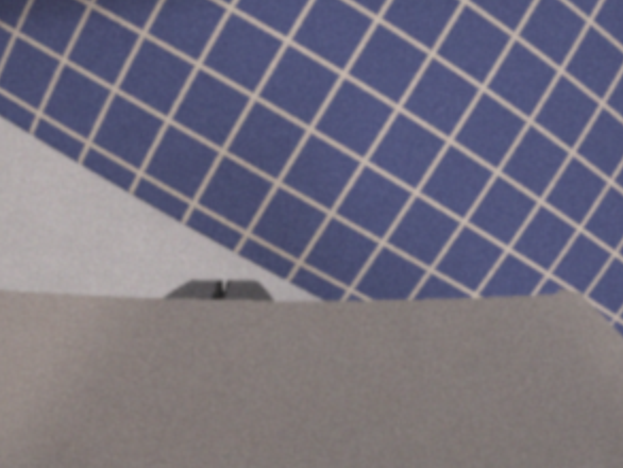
the camera and the spot at pixel (92, 52) less than 86 millimeters apart? (Y/N)
N
the camera and the spot at pixel (75, 64) less than 100 millimeters apart? (Y/N)
N
the camera and the spot at pixel (52, 396) less than 100 millimeters apart? (Y/N)
Y
the camera and the spot at pixel (498, 152) less than 70 millimeters apart? (Y/N)
N
the camera and the spot at pixel (424, 73) less than 300 millimeters apart? (Y/N)
Y
the camera and the spot at pixel (98, 26) less than 59 millimeters apart? (Y/N)
N
